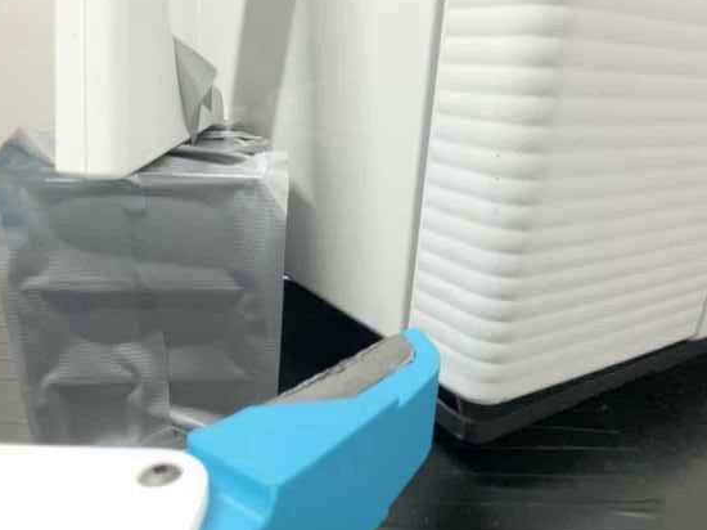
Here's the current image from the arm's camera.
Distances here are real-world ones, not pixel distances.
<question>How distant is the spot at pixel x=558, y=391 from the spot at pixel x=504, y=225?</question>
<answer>8.5 cm.</answer>
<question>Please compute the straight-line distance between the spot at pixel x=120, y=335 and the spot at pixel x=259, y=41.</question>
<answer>16.1 cm.</answer>
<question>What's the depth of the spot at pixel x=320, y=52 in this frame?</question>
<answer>23.4 cm.</answer>
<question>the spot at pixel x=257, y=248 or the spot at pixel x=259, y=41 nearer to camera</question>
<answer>The spot at pixel x=257, y=248.</answer>
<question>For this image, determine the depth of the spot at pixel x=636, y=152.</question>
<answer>18.3 cm.</answer>
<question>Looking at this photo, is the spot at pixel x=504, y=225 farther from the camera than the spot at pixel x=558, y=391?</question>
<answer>No.</answer>
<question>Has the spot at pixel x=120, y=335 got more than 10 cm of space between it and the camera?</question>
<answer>Yes.</answer>
